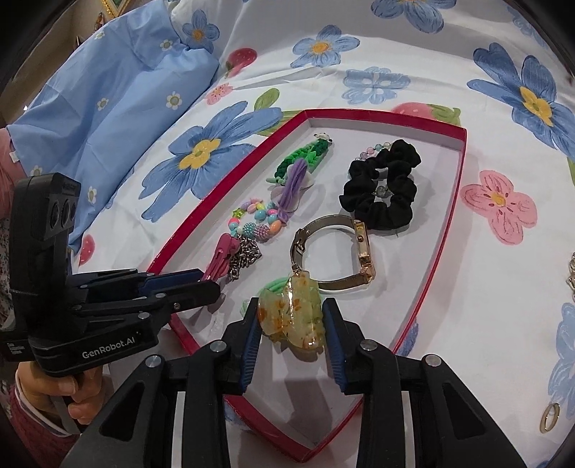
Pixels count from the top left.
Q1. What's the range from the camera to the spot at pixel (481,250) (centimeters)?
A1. 11.4

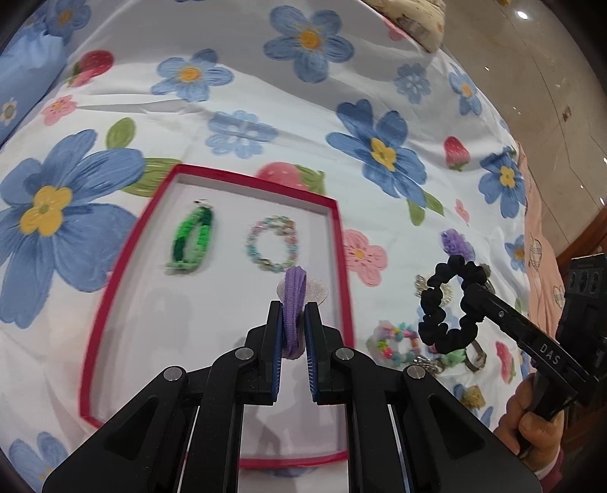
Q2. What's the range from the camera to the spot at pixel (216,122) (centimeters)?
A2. 31.6

